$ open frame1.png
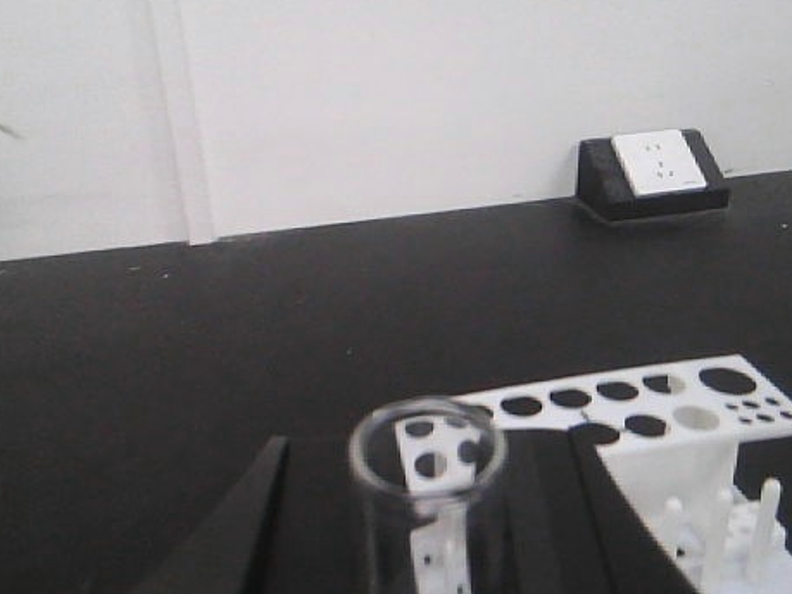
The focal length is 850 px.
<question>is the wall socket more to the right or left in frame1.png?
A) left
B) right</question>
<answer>B)</answer>
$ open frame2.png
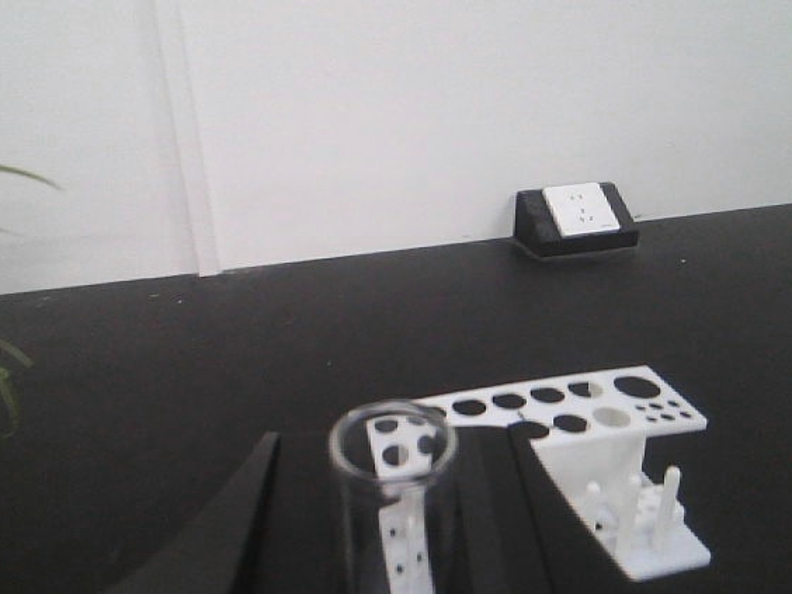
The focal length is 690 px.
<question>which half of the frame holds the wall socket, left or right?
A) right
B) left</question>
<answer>A)</answer>
